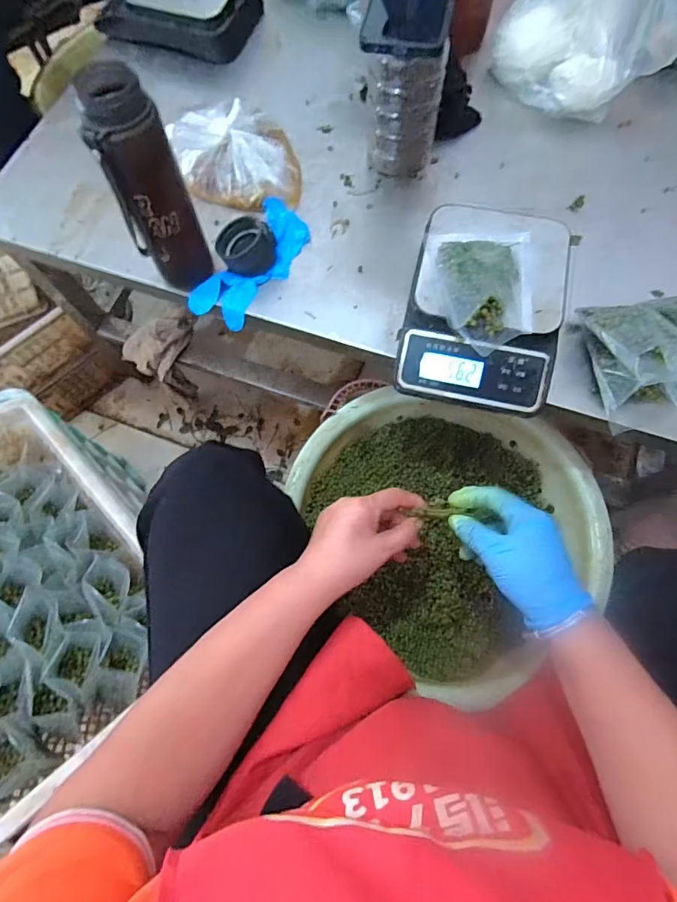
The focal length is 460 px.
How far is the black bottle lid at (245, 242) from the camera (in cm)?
52.0
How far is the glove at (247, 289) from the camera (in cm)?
54.1
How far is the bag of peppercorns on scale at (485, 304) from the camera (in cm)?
44.1
